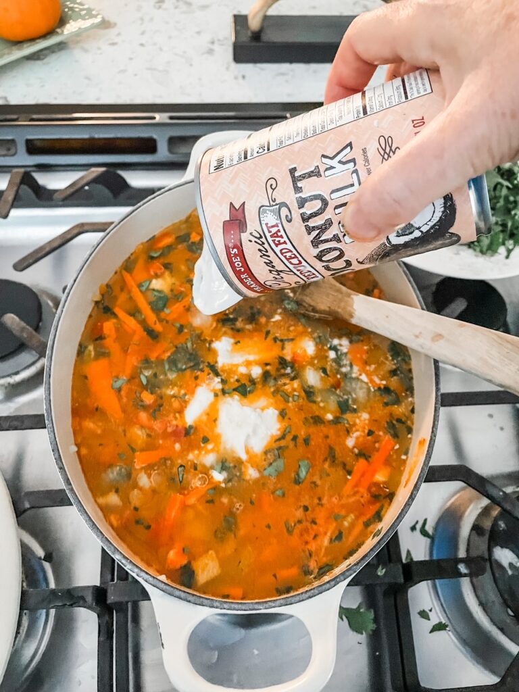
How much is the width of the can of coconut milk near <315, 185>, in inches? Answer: My estimate is 2.6 in.
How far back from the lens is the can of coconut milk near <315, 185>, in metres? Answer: The depth is 0.314 m.
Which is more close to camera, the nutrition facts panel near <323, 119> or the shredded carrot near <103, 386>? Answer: The nutrition facts panel.
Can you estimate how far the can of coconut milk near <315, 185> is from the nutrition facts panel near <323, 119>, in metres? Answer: Estimated: 0.028 m.
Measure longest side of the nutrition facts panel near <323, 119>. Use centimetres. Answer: About 9.5 cm, I think.
